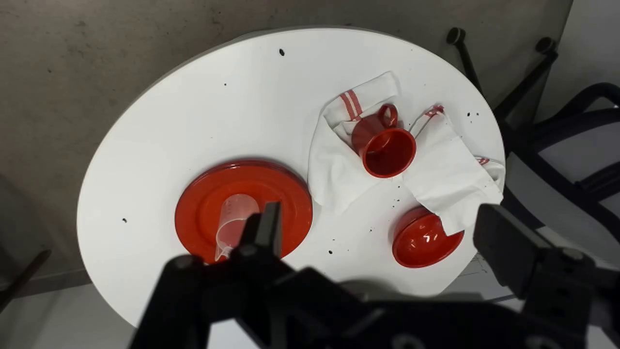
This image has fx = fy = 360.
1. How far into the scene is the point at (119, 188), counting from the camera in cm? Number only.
60.2
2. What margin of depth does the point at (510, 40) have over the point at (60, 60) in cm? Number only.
29.4
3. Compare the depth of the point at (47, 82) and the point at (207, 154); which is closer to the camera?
point at (207, 154)
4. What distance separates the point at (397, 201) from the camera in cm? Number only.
78.0
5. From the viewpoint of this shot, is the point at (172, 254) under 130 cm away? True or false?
true
